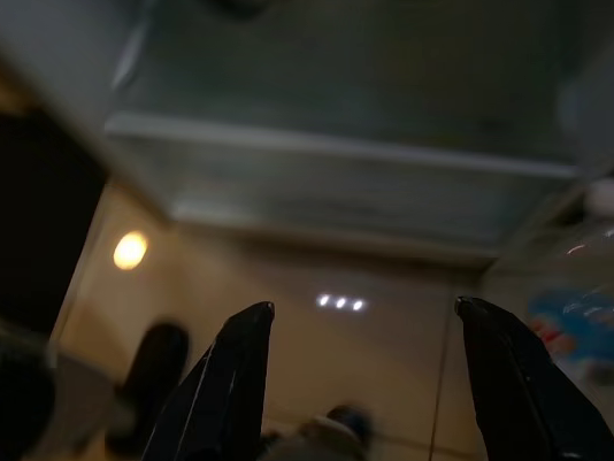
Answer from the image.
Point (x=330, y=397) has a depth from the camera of 58cm.
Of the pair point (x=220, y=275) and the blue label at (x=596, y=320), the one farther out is point (x=220, y=275).
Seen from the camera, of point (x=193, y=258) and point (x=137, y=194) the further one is point (x=193, y=258).
